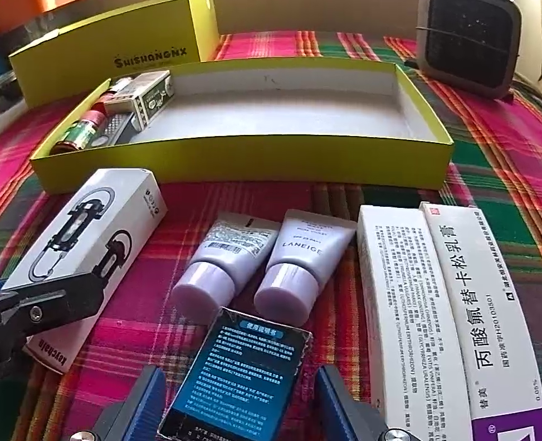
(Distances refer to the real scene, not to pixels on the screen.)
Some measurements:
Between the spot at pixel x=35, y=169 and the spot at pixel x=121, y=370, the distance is 16.7 cm.
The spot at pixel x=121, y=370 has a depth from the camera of 12.5 cm.
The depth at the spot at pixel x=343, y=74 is 29.5 cm.
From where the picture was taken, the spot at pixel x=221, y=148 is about 19.2 cm away.
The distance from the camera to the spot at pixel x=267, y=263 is 15.8 cm.
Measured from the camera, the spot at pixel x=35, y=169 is 20.5 cm away.
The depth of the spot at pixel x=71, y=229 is 14.6 cm.
